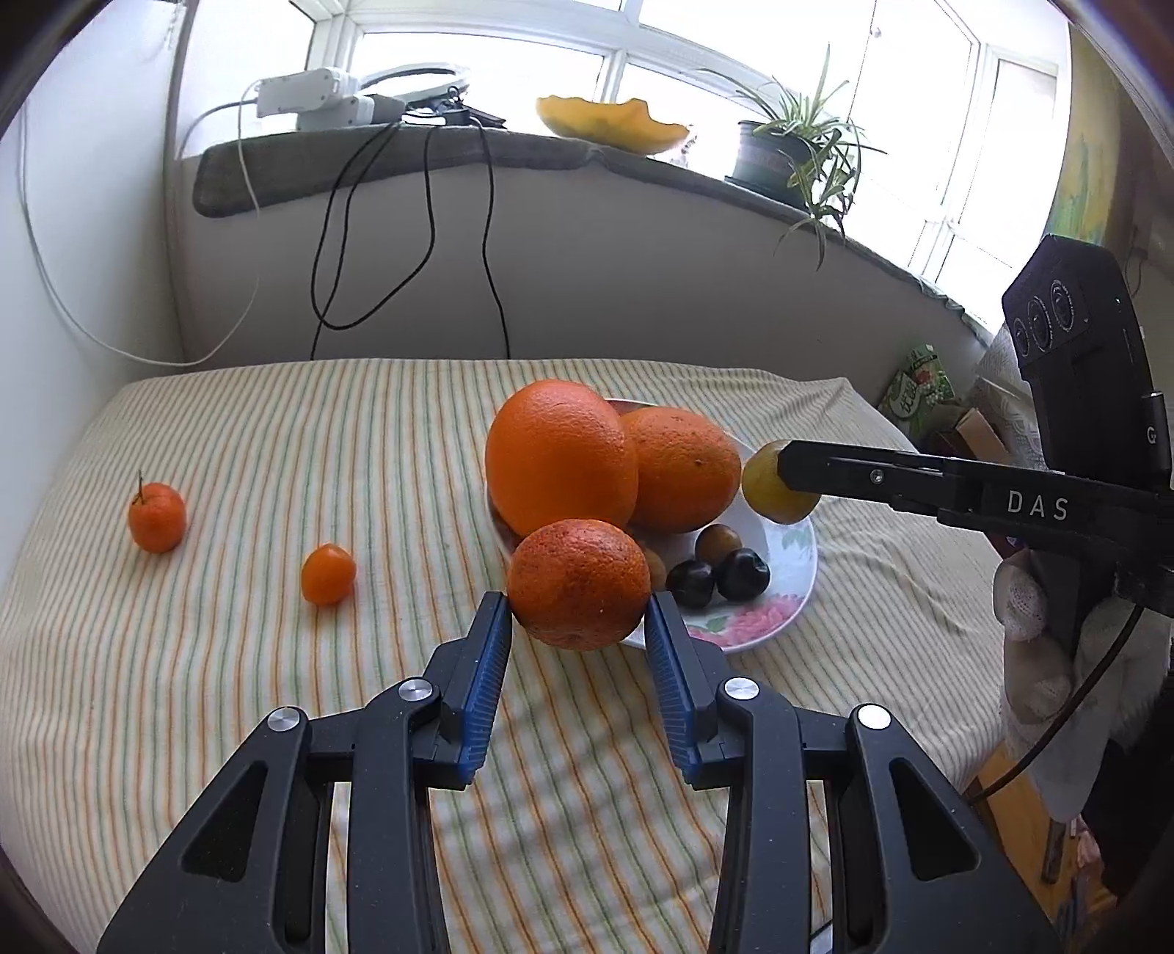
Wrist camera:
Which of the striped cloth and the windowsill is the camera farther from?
windowsill

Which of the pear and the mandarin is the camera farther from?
pear

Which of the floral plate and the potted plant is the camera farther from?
potted plant

